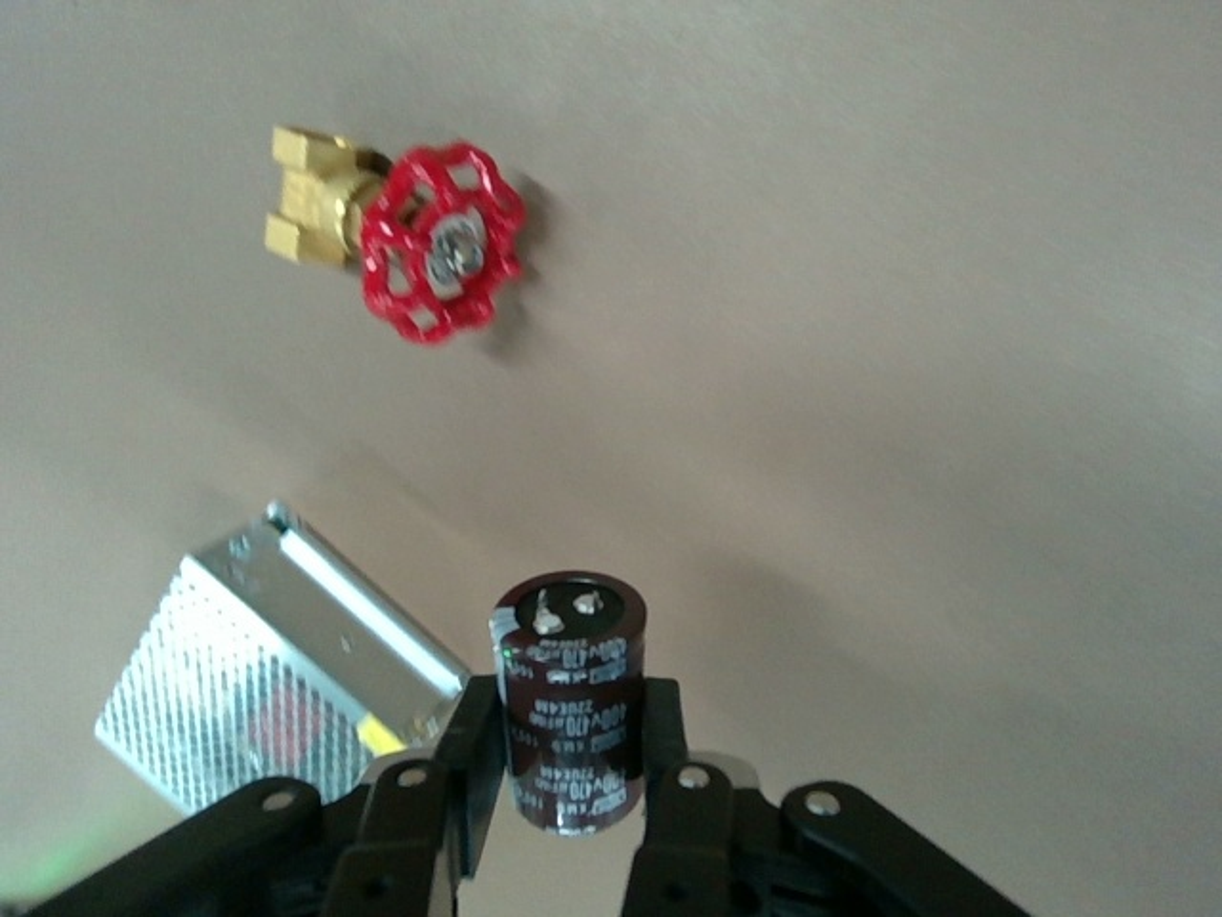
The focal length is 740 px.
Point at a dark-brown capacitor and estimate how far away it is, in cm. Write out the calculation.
Position in the image: (571, 702)
Opposite edges: (568, 572), (568, 835)
Size in pixels = 835 - 572 = 263 px
Real size ~ 5.3 cm
Distance from the camera = focal length * real size / size in pixels = 740 * 5.3 / 263 = 14.9 cm
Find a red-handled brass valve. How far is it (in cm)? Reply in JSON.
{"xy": [411, 226], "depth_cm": 17.8}
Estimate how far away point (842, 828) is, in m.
0.103
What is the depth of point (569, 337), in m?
0.217
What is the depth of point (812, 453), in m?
0.208
